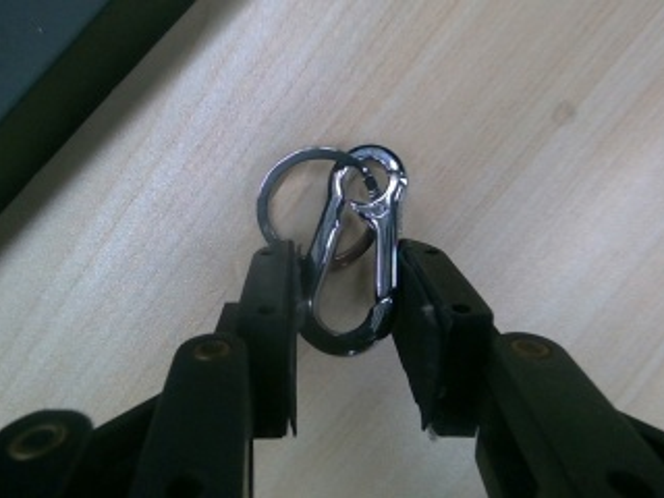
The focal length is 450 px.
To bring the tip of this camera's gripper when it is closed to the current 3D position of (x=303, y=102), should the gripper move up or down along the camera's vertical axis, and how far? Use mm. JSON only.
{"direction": "up", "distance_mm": 43}

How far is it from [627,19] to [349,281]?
10.0 centimetres

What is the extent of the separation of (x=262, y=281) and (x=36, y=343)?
0.07 metres

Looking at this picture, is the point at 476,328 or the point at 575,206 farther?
the point at 575,206

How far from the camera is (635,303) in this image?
0.13m

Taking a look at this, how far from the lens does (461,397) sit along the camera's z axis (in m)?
0.08

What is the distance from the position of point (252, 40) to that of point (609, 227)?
4.15 inches

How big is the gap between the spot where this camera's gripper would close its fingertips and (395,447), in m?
0.05

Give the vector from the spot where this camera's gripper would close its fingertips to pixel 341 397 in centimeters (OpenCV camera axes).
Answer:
(0.0, 3.2, 0.7)

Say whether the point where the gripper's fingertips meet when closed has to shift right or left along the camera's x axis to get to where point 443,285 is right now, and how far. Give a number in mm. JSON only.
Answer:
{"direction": "right", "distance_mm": 18}

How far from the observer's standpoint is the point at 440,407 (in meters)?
0.08

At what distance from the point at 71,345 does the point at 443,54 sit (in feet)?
0.39

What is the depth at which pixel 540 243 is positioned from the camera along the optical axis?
124mm

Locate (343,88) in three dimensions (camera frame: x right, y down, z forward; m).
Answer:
(0.003, -0.039, 0.111)

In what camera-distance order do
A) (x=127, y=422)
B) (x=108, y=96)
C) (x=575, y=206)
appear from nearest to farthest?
(x=127, y=422), (x=108, y=96), (x=575, y=206)

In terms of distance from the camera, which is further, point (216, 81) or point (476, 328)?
point (216, 81)

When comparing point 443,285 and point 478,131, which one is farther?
point 478,131

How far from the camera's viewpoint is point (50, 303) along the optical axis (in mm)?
106

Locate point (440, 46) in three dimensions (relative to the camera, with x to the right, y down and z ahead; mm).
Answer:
(27, -50, 113)

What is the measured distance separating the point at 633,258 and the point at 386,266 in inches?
3.14

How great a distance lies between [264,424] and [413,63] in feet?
0.30

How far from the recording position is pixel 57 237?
0.10 m

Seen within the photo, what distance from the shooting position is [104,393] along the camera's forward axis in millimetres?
111

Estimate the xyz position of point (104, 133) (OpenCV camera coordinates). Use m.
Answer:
(-0.054, -0.027, 0.104)

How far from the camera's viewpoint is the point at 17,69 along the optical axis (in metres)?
0.10

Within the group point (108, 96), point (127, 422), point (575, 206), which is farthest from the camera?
point (575, 206)

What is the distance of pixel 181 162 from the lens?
107 mm
